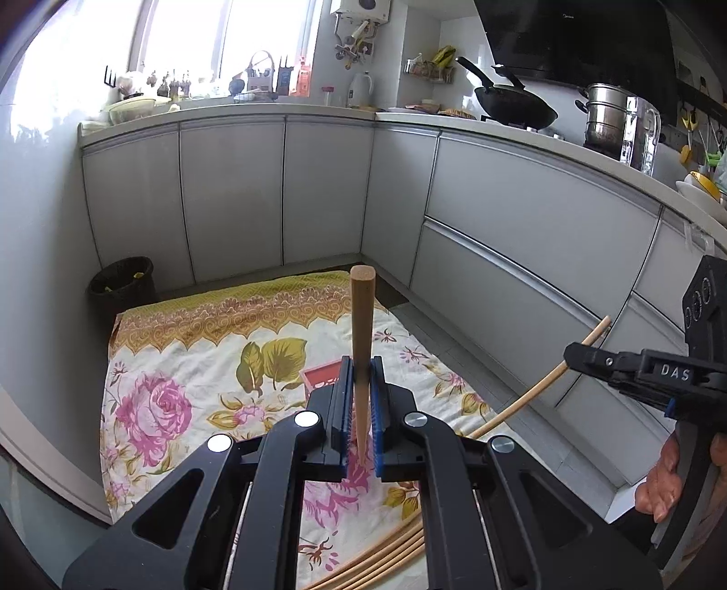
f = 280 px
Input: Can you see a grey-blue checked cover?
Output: No.
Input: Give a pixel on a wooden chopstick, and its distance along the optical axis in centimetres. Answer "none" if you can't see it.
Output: [361, 318], 10.0 cm
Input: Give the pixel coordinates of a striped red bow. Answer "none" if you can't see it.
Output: none
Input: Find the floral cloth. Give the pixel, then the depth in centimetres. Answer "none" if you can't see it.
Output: [182, 362], 41.5 cm
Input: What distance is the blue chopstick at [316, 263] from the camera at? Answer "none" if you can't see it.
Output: none
